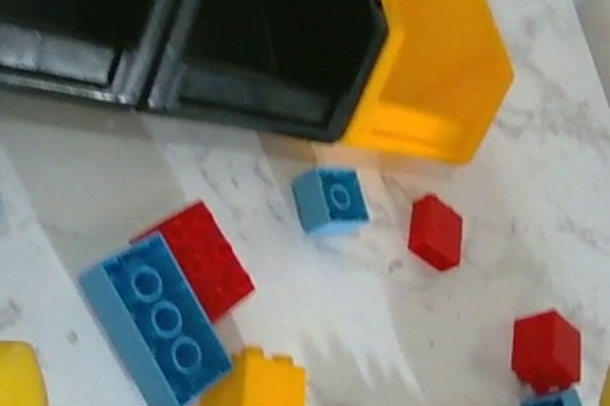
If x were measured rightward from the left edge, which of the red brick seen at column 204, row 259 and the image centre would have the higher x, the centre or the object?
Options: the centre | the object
the centre

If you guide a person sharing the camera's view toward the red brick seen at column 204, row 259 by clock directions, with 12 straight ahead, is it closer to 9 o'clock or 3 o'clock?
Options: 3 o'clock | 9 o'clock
9 o'clock

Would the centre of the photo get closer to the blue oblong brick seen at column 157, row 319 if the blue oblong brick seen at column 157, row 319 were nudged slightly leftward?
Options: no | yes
no

